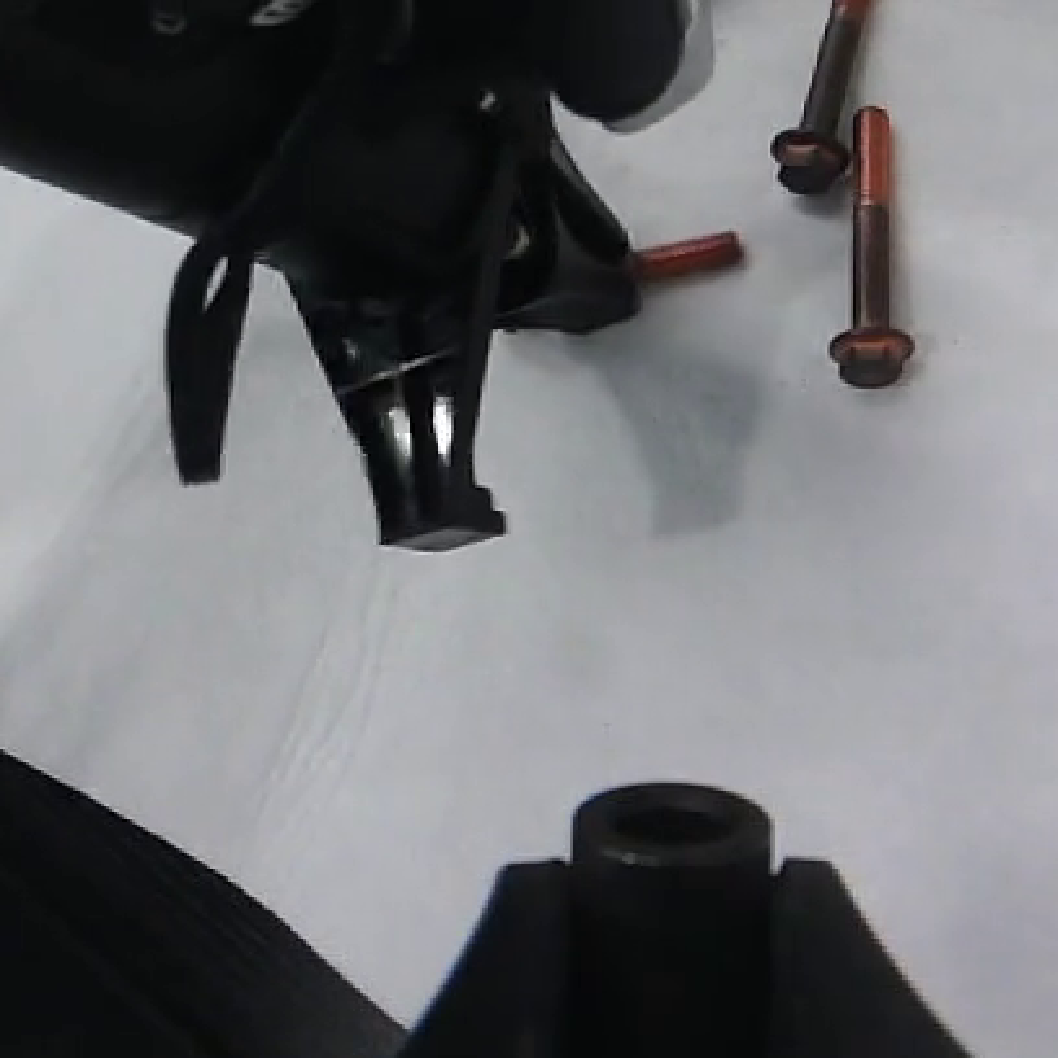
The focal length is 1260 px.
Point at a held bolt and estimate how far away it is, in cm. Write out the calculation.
Position in the image: (683, 252)
Edges: (634, 269), (743, 246)
Size in the image = √((743 − 634)² + (269 − 246)²) = 111 px
Physical size ≈ 2.8 cm
Depth = focal length × physical size / size in the image = 1260 × 2.8 / 111 = 31.8 cm
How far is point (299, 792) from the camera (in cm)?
32.5
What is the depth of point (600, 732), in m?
0.301
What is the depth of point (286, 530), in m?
0.339
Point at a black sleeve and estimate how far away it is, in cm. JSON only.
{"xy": [670, 1012], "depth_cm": 10.9}
